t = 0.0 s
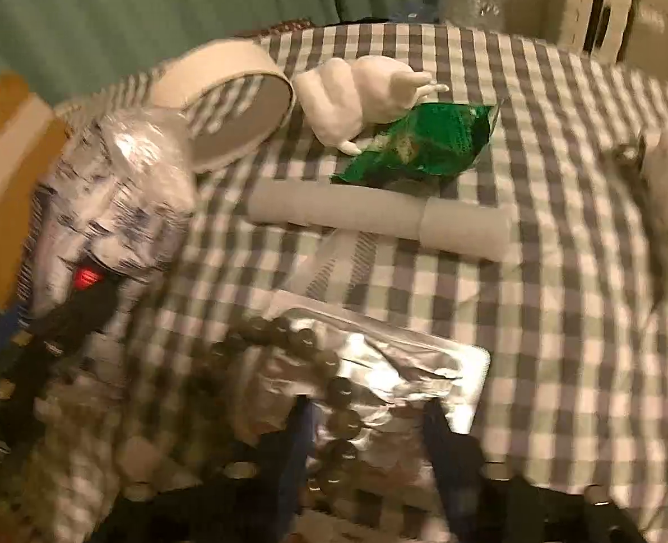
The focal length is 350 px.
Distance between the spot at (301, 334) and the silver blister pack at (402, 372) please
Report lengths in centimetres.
4.3
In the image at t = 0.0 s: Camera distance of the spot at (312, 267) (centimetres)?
14.9
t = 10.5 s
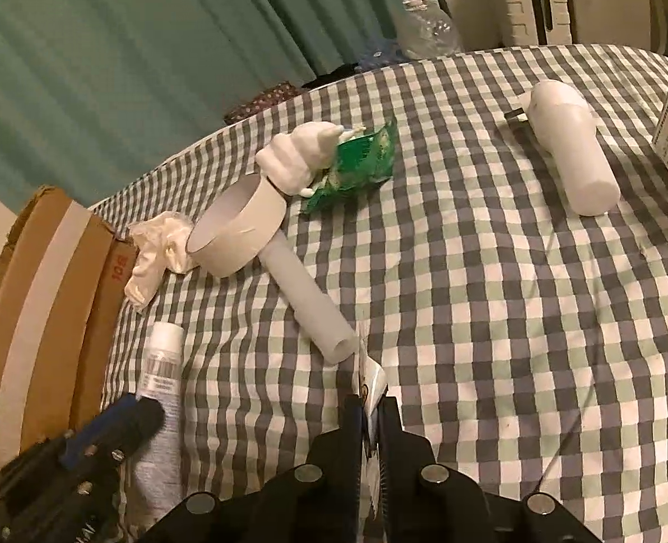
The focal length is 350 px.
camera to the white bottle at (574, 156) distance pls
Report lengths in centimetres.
14.2
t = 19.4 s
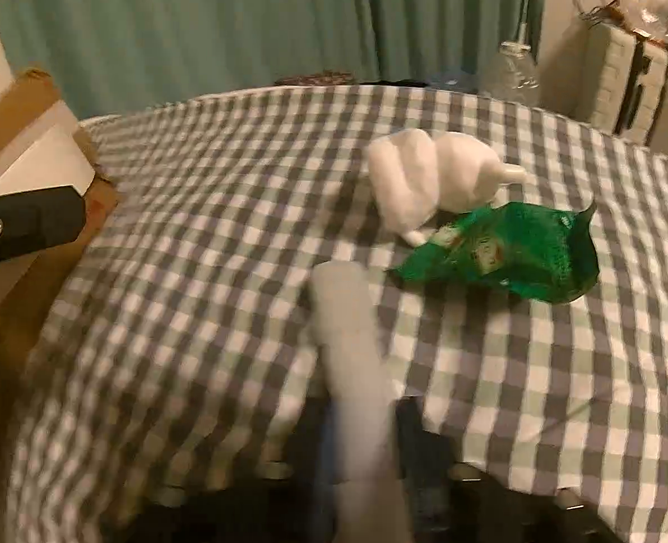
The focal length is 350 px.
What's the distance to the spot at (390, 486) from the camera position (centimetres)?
8.9
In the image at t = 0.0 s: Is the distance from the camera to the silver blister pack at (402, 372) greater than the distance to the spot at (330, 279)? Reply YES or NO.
NO
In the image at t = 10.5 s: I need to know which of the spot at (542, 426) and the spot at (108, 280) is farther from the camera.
spot at (108, 280)
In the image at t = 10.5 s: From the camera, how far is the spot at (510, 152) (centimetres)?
19.2
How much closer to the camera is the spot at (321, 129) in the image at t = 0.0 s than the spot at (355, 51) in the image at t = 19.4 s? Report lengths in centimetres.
138.6
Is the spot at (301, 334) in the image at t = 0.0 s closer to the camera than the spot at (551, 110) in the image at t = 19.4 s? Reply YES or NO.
YES
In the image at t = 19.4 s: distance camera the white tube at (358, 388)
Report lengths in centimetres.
11.1
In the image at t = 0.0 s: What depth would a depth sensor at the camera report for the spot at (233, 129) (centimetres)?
20.9
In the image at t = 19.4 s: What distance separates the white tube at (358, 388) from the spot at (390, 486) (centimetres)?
3.5
